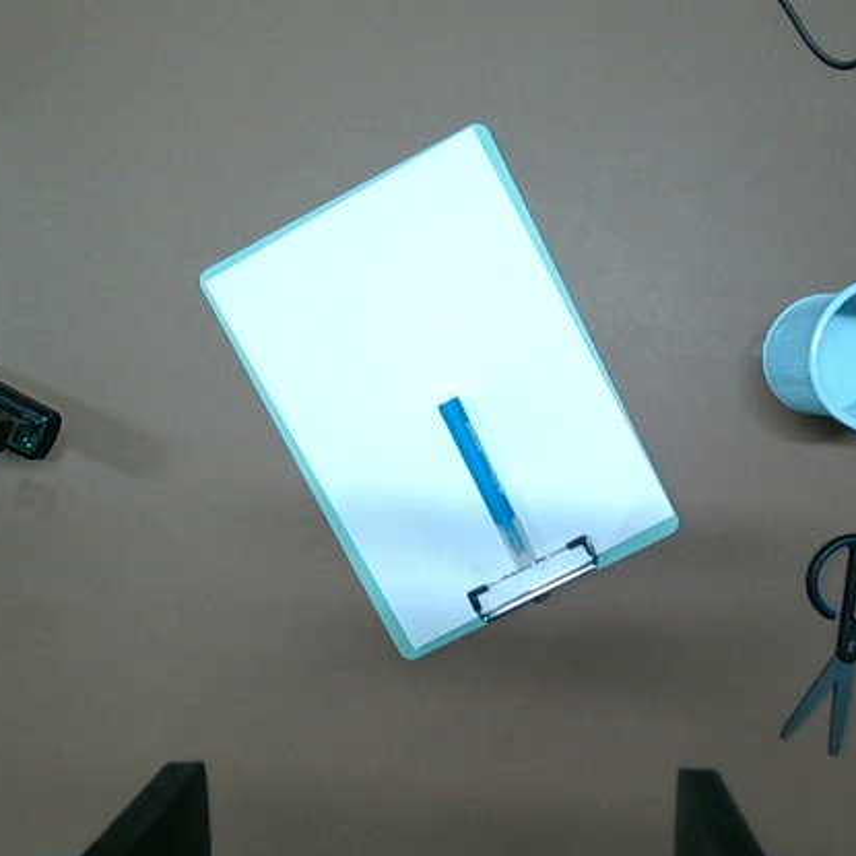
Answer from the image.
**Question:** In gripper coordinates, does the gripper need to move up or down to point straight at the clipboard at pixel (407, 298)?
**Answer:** It's up in the gripper's frame.

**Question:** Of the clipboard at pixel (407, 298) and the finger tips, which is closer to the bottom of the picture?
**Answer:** The finger tips are nearer the bottom of the picture than the clipboard at pixel (407, 298).

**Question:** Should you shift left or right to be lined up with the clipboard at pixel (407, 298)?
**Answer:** Left, that's it.

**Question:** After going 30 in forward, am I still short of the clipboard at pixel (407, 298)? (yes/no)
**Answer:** no

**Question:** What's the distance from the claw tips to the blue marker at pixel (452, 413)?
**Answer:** I estimate 0.398 m.

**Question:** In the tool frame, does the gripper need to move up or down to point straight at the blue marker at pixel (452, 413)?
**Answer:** It's up in the gripper's frame.

